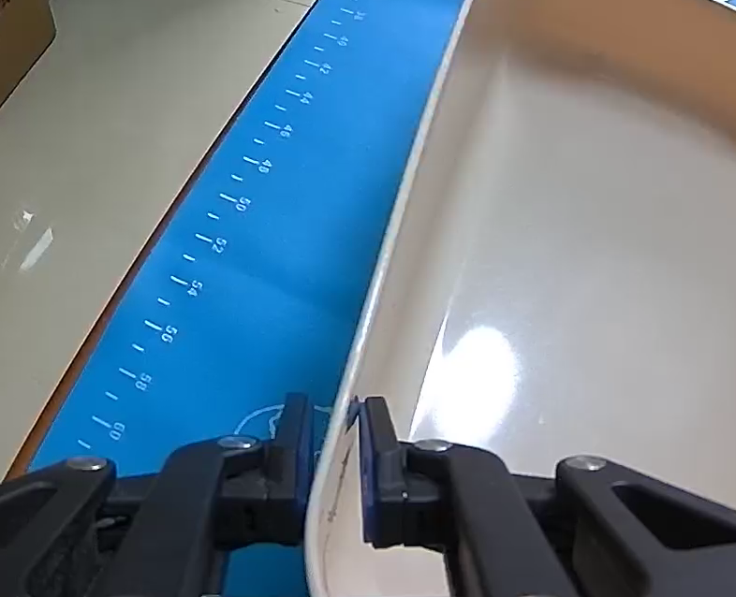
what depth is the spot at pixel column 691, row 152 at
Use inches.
11.4 in.
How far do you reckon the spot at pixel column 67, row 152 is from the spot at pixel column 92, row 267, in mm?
162 mm.
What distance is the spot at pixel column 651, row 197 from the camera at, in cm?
27.7 cm.
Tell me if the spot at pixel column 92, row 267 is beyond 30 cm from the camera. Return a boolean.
True
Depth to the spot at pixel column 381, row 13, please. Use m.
0.309 m.
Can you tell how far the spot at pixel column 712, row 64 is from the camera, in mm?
280 mm.
